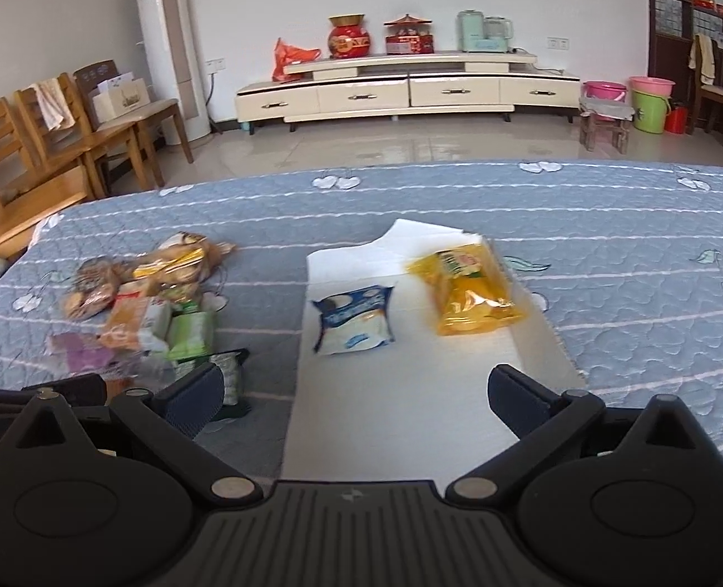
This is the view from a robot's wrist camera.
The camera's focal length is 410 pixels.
<question>How much distance lies between the surface at (667, 237) and the surface at (450, 146), point to point?
A: 1.88 metres
B: 1.16 metres</question>
<answer>A</answer>
<question>The surface at (449, 140) and the surface at (667, 237): which is further from the camera?
A: the surface at (667, 237)
B: the surface at (449, 140)</question>
<answer>B</answer>
<question>What is the distance between the camera and the surface at (450, 146)?
A: 3.81 metres
B: 2.11 metres</question>
<answer>B</answer>
<question>Is the camera closer to the surface at (678, 205) than to the surface at (177, 21)?
A: Yes
B: No</question>
<answer>A</answer>
<question>How far is the surface at (546, 423) from me, looking through this camera?
A: 0.21 metres
B: 0.07 metres
C: 0.13 metres
D: 0.35 metres</question>
<answer>B</answer>
<question>Let me check the distance from the surface at (605, 79) to the surface at (546, 423).
A: 28.84 metres
B: 3.21 metres
C: 13.87 metres
D: 6.67 metres</question>
<answer>B</answer>
<question>4 metres: is the surface at (605, 79) farther than that from the camera?
A: Yes
B: No</question>
<answer>B</answer>
